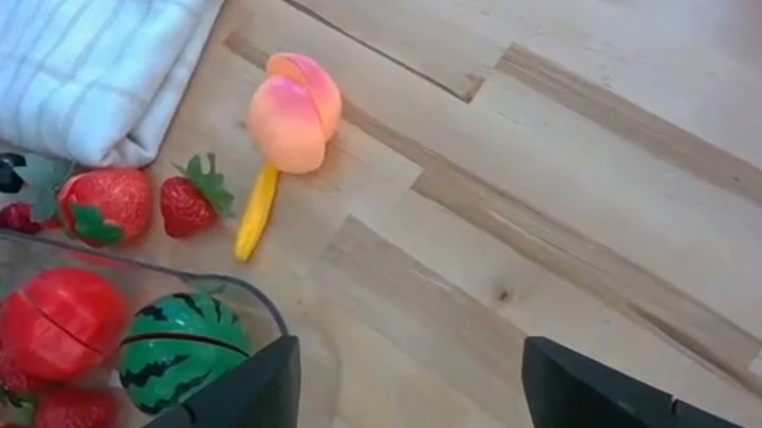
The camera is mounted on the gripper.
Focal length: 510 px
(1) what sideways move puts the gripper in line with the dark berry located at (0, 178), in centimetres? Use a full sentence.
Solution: To line the gripper up with the dark berry located at (0, 178), it needs to move 24.4 cm to the left.
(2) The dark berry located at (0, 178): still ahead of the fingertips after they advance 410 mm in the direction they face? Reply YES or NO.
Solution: NO
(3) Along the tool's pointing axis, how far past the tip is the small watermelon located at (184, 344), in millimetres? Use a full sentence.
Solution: Looking down the gripper's axis, the fingertips are behind the small watermelon located at (184, 344) by 102 mm.
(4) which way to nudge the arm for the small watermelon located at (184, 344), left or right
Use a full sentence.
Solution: Compared with the jaws, the small watermelon located at (184, 344) is off to the left.
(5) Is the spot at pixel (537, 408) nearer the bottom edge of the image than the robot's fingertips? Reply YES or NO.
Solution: YES.
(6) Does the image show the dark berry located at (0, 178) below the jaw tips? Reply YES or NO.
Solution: NO.
